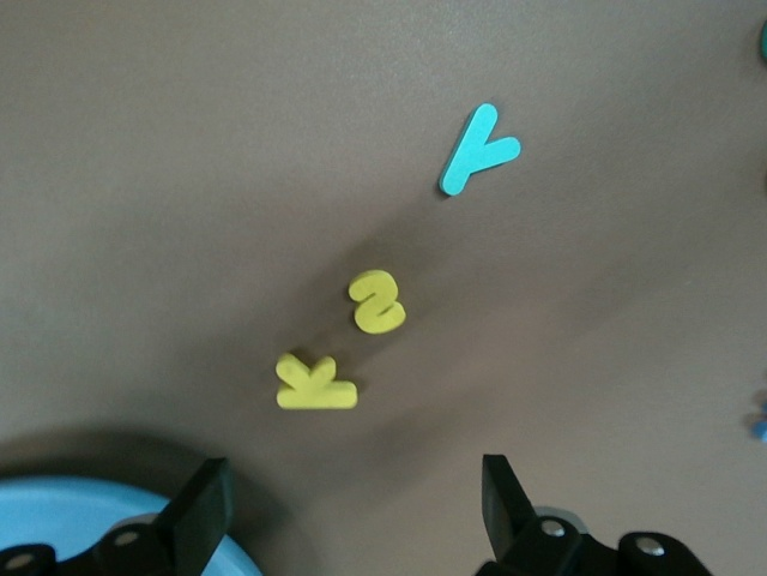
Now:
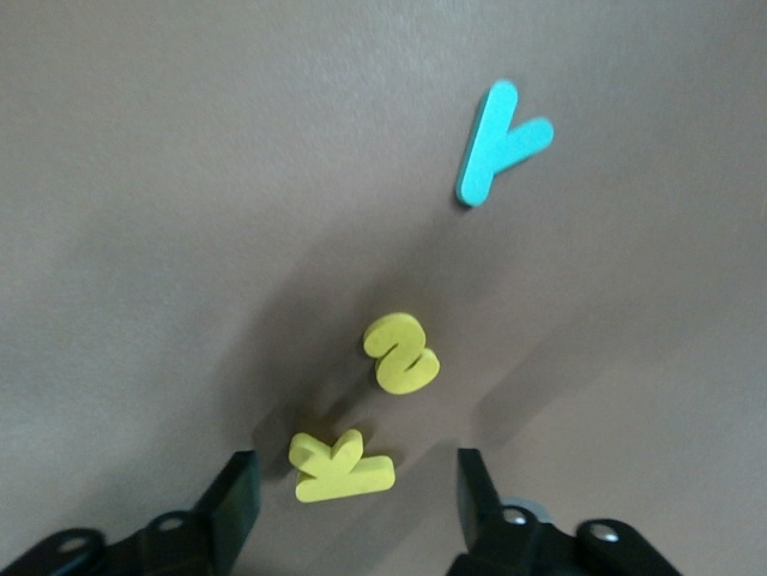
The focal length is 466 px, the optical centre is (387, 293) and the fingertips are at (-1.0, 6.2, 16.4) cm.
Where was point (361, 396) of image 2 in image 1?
[340, 330]
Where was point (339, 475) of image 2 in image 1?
[314, 390]
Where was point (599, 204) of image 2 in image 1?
[549, 210]
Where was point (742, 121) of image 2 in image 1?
[667, 166]
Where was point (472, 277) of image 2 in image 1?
[442, 251]
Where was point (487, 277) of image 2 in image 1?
[453, 253]
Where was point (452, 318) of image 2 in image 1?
[422, 280]
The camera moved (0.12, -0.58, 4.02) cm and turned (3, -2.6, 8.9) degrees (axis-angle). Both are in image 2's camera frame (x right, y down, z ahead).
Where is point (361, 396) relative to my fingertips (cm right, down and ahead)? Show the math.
In image 1: (340, 330)
Lens distortion: small
Without the rotation = (340, 330) rotated by (-3, 2.6, -8.9) degrees = (369, 360)
Parallax in y = 360 − 396 = -36 px
Pixels from centre = 360 − 293 = 67 px
Depth = (focal length × move down − pixels from centre × move ahead) / parallax = (466 × (-0.58) − 67 × 4.02) / (-36) = (-270.28 − 269.34) / (-36) = -539.62 / (-36) = 15.0 cm
Right of the camera = (x − centre x) × depth / focal length = (361 − 387) × 15.0 / 466 = -0.8 cm
Down from the camera = (y − centre y) × depth / focal length = (396 − 293) × 15.0 / 466 = 3.3 cm
Offset = (right, down, depth) − fingertips = (-0.8, 3.3, 15.0) − (-1.0, 6.2, 16.4) = (0.2, -2.9, -1.4) cm
Between the fingers? no
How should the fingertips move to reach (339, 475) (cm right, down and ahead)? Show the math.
In image 1: (314, 390)
Lens distortion: small
Without the rotation = (314, 390) rotated by (-3, 2.6, -8.9) degrees = (353, 424)
Parallax in y = 424 − 475 = -51 px
Pixels from centre = 424 − 293 = 131 px
Depth = (focal length × move down − pixels from centre × move ahead) / parallax = (466 × (-0.58) − 131 × 4.02) / (-51) = (-270.28 − 526.62) / (-51) = -796.9 / (-51) = 15.6 cm
Right of the camera = (x − centre x) × depth / focal length = (339 − 387) × 15.6 / 466 = -1.6 cm
Down from the camera = (y − centre y) × depth / focal length = (475 − 293) × 15.6 / 466 = 6.1 cm
Offset = (right, down, depth) − fingertips = (-1.6, 6.1, 15.6) − (-1.0, 6.2, 16.4) = (-0.6, -0.1, -0.8) cm
Between the fingers? yes
